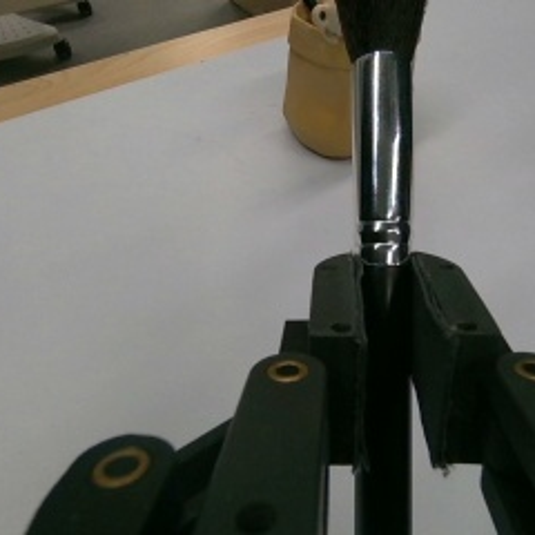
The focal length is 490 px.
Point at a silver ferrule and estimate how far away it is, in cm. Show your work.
Location: (382, 72)
Endpoints: (382, 52), (382, 264)
Apparent size = 264 − 52 = 212 px
Physical size ≈ 3.9 cm
Depth = focal length × physical size / apparent size = 490 × 3.9 / 212 = 9.0 cm
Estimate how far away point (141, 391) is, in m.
0.206
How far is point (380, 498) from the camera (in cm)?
8.4
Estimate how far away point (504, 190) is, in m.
0.295
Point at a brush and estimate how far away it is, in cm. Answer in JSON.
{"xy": [382, 23], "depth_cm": 8.8}
